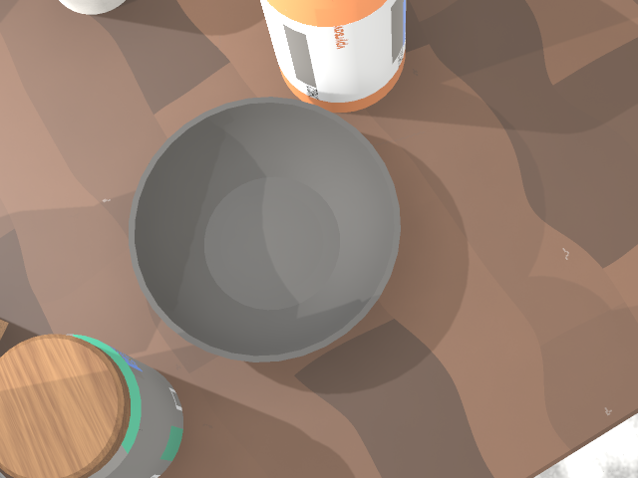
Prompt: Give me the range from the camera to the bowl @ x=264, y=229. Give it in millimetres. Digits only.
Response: 543

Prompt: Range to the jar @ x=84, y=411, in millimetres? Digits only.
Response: 418

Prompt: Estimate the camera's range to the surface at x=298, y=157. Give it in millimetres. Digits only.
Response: 542

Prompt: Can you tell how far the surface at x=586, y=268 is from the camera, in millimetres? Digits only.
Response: 530

